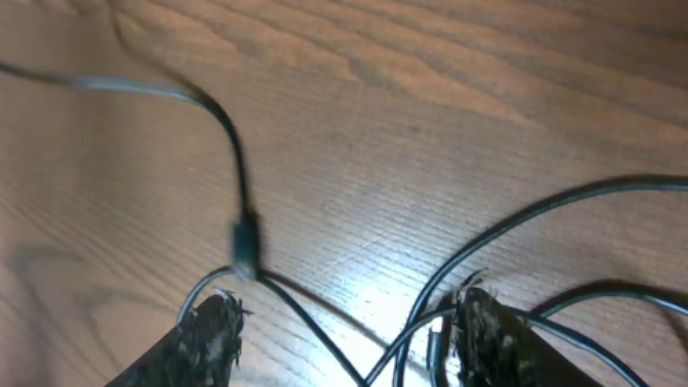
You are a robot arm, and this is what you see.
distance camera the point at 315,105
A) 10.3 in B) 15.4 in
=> A
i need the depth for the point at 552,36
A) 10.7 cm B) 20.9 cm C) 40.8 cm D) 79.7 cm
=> B
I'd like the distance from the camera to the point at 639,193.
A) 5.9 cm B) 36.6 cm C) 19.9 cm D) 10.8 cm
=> C
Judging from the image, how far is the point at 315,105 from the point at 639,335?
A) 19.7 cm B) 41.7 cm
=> A
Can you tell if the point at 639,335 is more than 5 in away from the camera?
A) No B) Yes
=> B
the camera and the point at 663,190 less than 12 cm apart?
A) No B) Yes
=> A
